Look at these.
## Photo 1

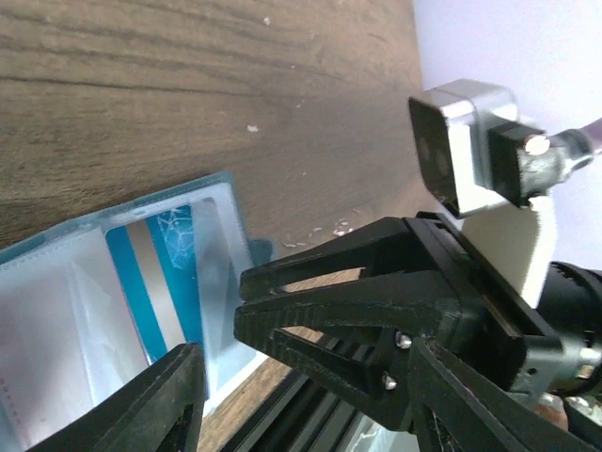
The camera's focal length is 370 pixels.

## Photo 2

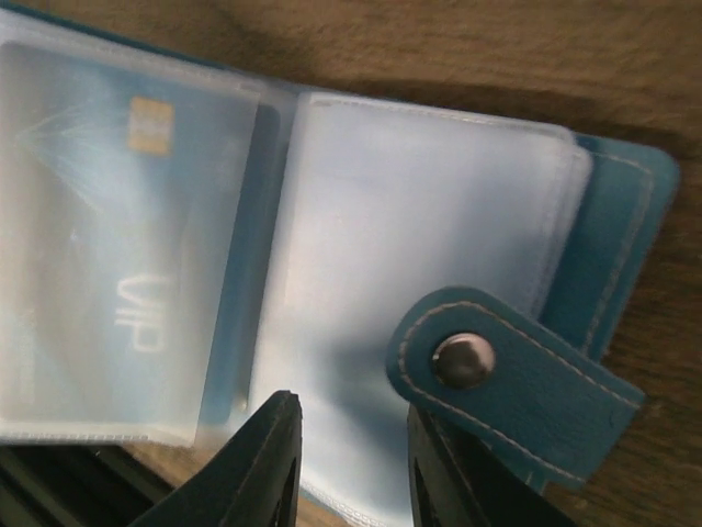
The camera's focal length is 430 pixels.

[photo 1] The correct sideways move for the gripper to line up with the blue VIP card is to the left.
